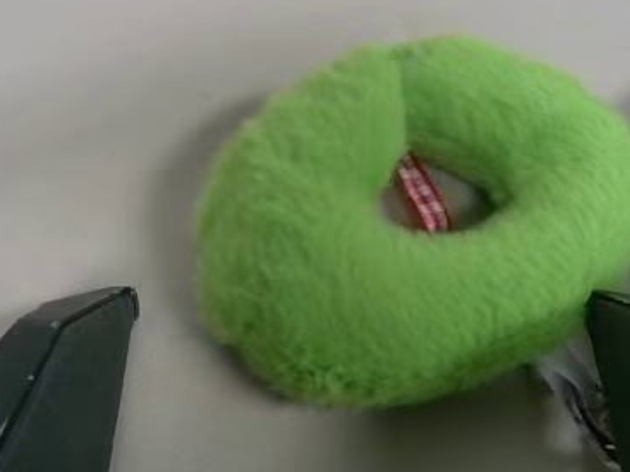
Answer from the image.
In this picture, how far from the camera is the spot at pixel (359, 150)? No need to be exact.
10 centimetres
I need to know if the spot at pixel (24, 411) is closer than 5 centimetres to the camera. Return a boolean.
false
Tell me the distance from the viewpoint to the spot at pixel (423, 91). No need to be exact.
11 centimetres
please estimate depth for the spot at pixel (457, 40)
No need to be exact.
11 centimetres
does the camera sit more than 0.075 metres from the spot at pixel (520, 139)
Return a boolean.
true
